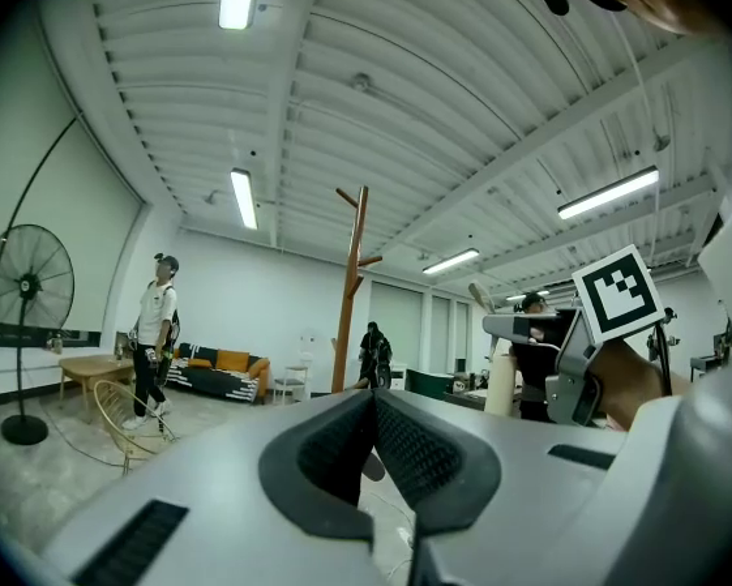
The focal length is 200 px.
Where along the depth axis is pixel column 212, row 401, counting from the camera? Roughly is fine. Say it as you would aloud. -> three hundred centimetres
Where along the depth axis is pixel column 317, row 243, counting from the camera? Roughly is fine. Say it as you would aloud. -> five hundred five centimetres
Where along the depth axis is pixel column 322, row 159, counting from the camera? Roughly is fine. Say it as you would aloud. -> two hundred fifty-two centimetres
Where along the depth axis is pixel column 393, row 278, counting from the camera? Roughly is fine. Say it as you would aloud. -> six hundred thirty-three centimetres
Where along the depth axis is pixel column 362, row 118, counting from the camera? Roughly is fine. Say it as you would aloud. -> one hundred eighty-six centimetres
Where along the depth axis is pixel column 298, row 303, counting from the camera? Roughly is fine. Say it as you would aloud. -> five hundred one centimetres
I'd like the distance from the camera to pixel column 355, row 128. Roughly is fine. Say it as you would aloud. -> two hundred one centimetres
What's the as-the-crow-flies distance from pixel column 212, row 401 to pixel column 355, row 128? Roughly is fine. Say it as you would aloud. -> five hundred ten centimetres
